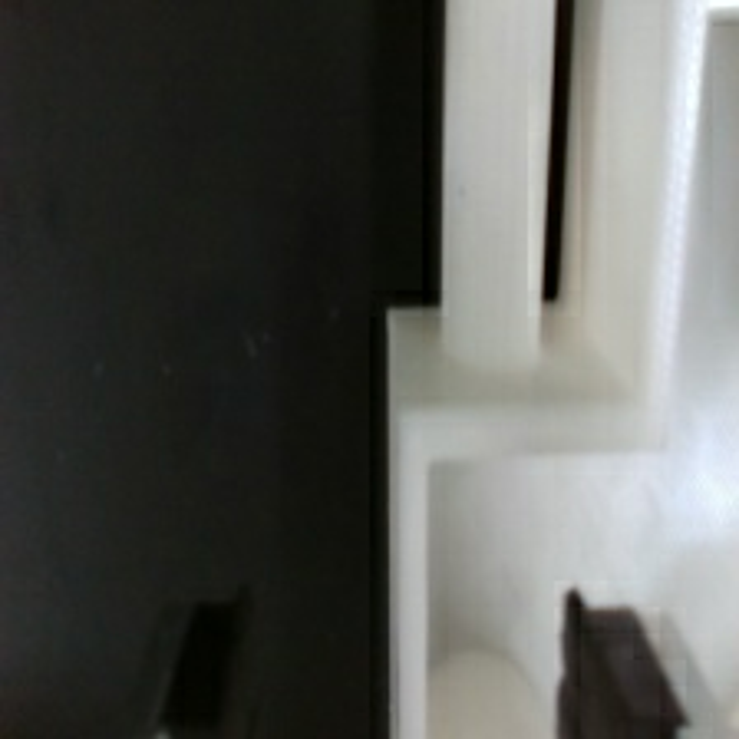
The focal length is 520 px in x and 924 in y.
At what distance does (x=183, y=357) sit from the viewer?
0.304 ft

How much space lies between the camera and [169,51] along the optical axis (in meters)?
0.084

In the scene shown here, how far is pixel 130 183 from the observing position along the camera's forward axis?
87 mm

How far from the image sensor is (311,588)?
101 millimetres

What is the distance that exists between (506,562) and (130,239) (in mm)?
76

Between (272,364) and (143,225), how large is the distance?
2.5cm

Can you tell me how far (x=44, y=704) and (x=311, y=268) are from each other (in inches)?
2.89

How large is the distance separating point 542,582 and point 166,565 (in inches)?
2.84

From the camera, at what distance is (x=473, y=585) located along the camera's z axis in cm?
10.1

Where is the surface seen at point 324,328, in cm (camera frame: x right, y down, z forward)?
(-0.9, -0.4, 9.3)

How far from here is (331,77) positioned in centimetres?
8.5

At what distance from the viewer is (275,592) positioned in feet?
0.331

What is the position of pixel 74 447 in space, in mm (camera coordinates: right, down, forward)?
(-54, 9, 95)

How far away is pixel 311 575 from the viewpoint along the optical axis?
100mm

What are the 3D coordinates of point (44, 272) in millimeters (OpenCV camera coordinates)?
(-57, -9, 90)

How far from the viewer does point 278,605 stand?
101 mm

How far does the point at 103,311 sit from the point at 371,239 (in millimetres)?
47
